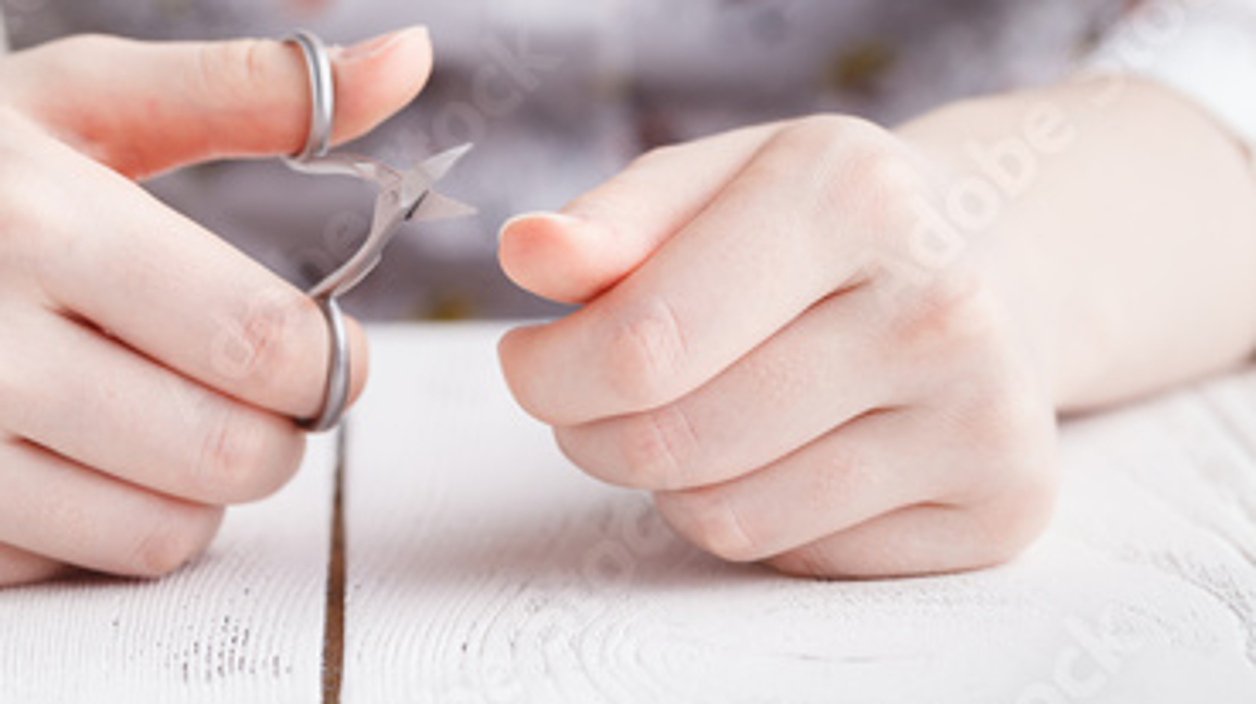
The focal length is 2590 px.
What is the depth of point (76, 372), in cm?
41.9
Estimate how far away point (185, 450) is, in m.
0.425
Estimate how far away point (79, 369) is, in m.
0.419
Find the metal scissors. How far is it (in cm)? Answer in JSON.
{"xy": [382, 222], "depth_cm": 42.7}
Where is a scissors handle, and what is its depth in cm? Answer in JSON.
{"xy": [331, 369], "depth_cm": 42.7}
